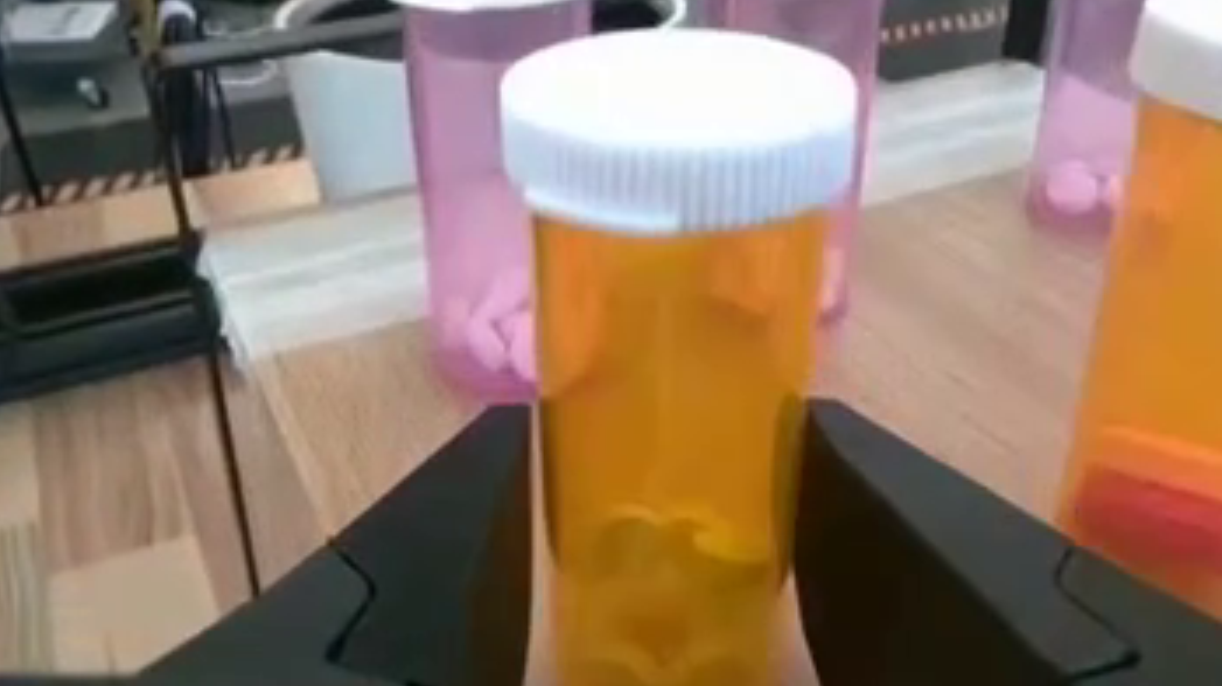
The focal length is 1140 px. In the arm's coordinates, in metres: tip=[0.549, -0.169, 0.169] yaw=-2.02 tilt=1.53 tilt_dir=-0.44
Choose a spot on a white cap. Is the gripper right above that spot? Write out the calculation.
White cap: pixel (677, 138)
Going straight down, the gripper lands at: (665, 448)
Error right in the picture ≈ -0.001 m
Error up in the picture ≈ -0.015 m (measured parallel to the ground, though from here the point appears above the landing spot)
Picture right, in the arm's axes = (cos(yaw), sin(yaw)) = (cos(-2.02), sin(-2.02)) = (-0.434, -0.901)
Picture up, in the arm's axes = (-sin(yaw), cos(yaw)) = (0.901, -0.434)
Move = error right × picture right + error up × picture up = -0.001 × (-0.434, -0.901) + (-0.015) × (0.901, -0.434) = (-0.013, 0.007) m
Target = tip + move = (0.549, -0.169) + (-0.013, 0.007) = (0.536, -0.162) m
Length of the move = √((-0.013)² + 0.007²) = 0.015 m
Lined up (within 0.02 m)? 0.015 < 0.02, so yes
